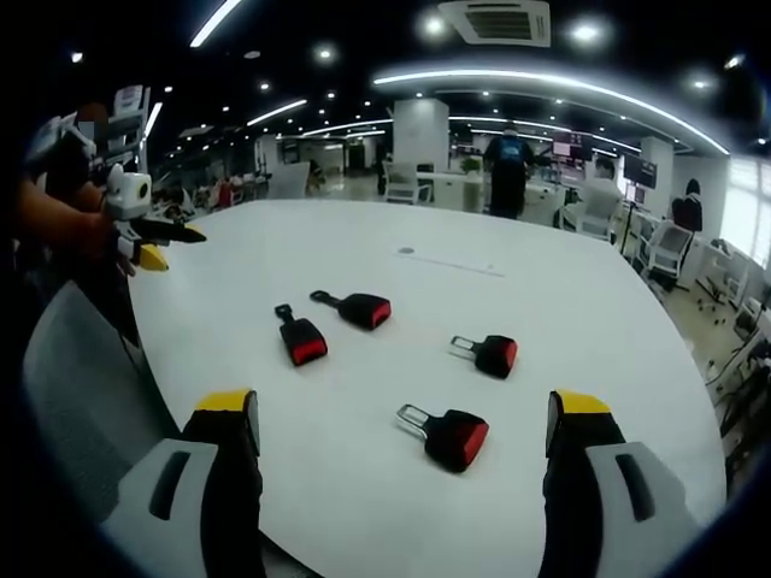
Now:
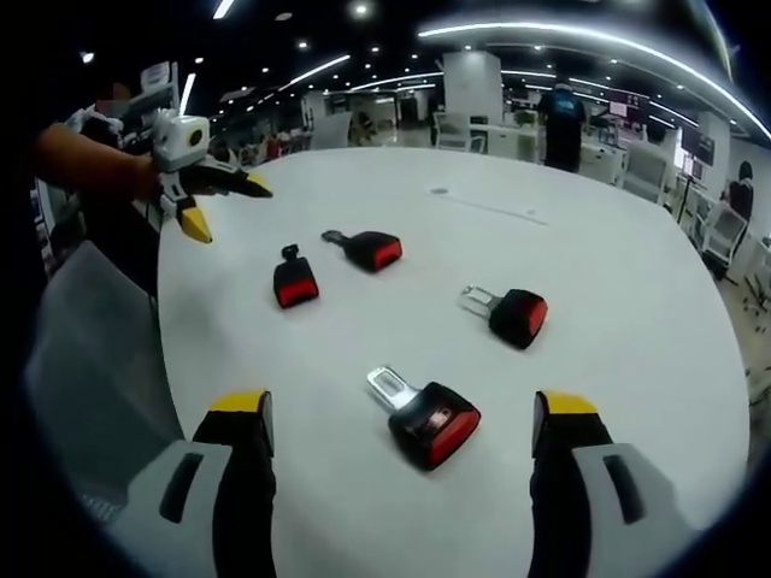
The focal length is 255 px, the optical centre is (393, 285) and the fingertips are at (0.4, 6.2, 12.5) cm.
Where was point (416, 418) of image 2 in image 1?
[446, 435]
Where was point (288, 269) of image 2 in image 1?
[294, 330]
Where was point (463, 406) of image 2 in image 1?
[476, 422]
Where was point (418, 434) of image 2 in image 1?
[449, 446]
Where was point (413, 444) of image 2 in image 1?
[446, 455]
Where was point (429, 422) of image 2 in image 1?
[456, 435]
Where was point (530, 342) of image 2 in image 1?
[508, 373]
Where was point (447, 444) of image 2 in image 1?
[471, 451]
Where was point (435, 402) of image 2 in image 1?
[456, 422]
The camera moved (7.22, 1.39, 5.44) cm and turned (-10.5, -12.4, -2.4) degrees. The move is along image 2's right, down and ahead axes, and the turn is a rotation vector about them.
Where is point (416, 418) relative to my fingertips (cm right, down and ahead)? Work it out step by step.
Same point in image 1: (446, 435)
Lens distortion: too large to triangulate
Depth by eye ≈ 15.2 cm
Right of the camera ≈ 1.5 cm
Down from the camera ≈ 8.8 cm
Offset = (right, down, depth) - fingertips = (1.5, 8.8, 15.2) - (0.4, 6.2, 12.5) = (1.1, 2.6, 2.7) cm
Between the fingers? no
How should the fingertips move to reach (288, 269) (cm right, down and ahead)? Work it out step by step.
Same point in image 1: (294, 330)
Lens distortion: small
Corrected for the turn = (294, 330) rotated by (10.5, 12.4, 2.4) degrees = (354, 279)
Disparity in x = 354 - 288 = 66 px
Pixels from centre = 354 - 393 = -39 px
Depth = (focal length * move right - pixels from centre * move ahead) / disparity = (255 * 7.22 - (-39) * 5.44) / 66 = (1841.1 - (-212.16)) / 66 = 2053.26 / 66 = 31.1 cm
Right of the camera ≈ -13.6 cm
Down from the camera ≈ -2.1 cm
Offset = (right, down, depth) - fingertips = (-13.6, -2.1, 31.1) - (0.4, 6.2, 12.5) = (-14.0, -8.3, 18.6) cm
Between the fingers? no
